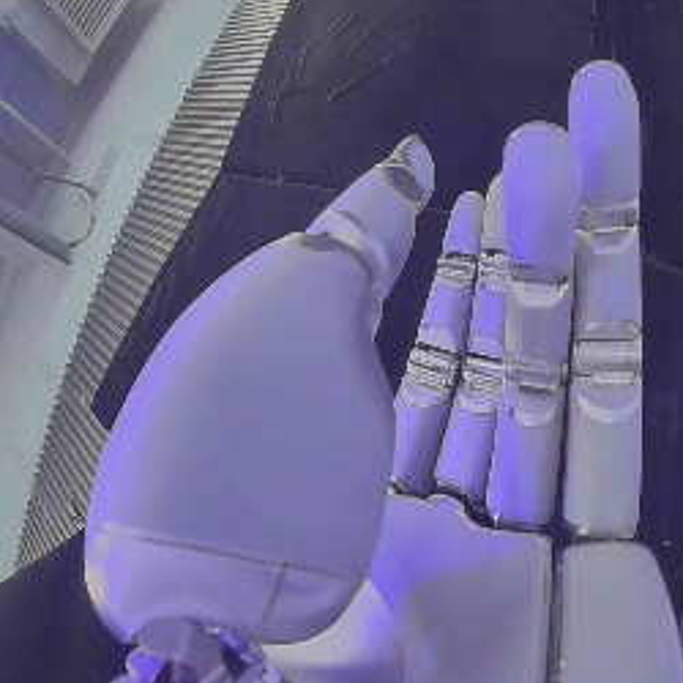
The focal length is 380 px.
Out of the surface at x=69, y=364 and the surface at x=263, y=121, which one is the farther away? the surface at x=69, y=364
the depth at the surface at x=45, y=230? roughly 132cm
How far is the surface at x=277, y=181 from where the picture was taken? roughly 97cm
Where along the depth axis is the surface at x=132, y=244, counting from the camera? roughly 127cm
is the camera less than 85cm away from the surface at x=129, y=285 no
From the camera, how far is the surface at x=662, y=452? roughly 51cm
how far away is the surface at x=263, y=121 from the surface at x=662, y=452 roughly 121cm
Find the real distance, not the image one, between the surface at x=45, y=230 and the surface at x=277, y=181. roughly 120cm
